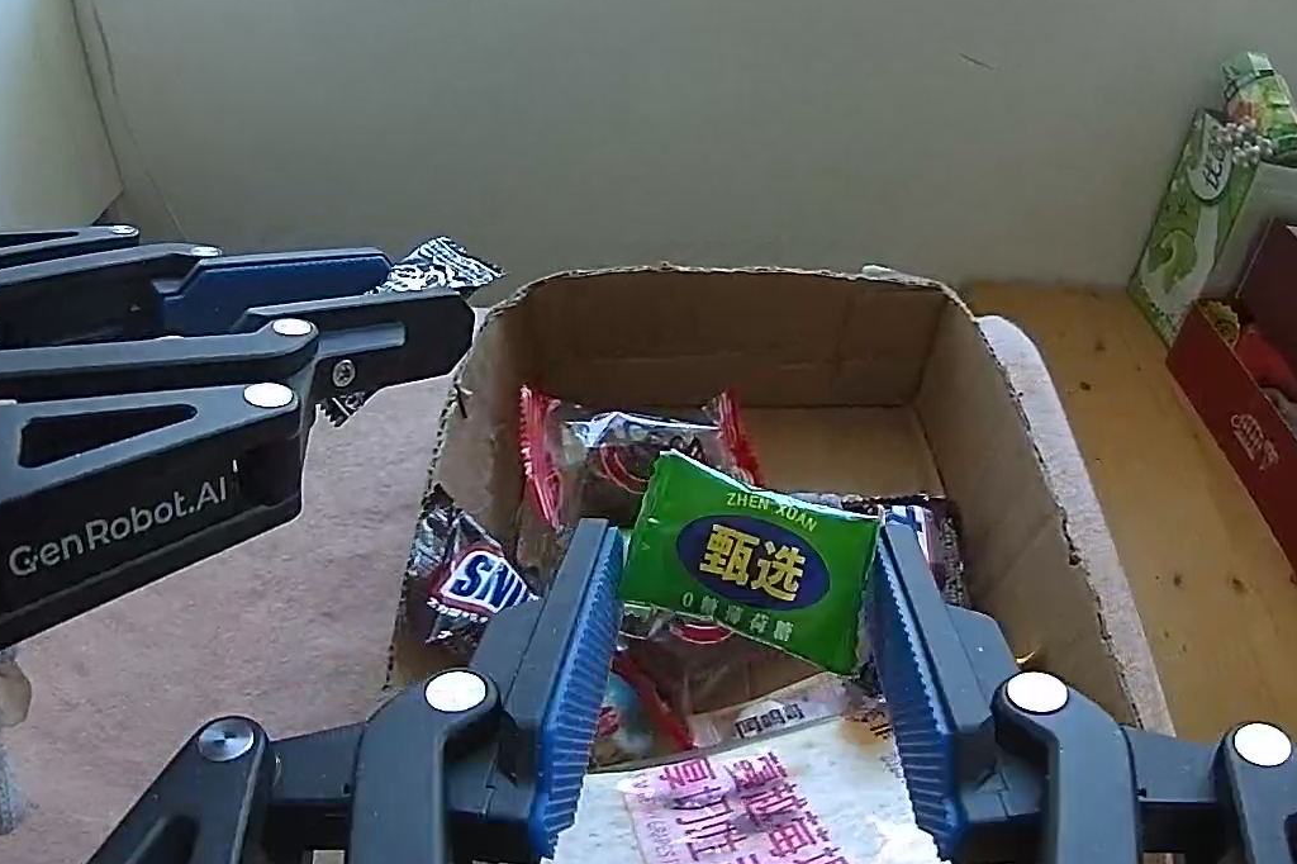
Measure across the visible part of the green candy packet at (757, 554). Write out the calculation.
Real size ≈ 2.2 cm
Edges: (733, 631), (777, 494)
Size in pixels = √((777 − 733)² + (631 − 494)²) = 144 px
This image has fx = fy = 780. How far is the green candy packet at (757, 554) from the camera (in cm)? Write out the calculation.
Depth = focal length × real size / size in pixels = 780 × 2.2 / 144 = 11.9 cm
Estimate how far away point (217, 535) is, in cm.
8.2
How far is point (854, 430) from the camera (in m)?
0.305
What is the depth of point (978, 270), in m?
0.824
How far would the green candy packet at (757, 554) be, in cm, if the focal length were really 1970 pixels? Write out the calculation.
Depth = focal length × real size / size in pixels = 1970 × 2.2 / 144 = 30.1 cm
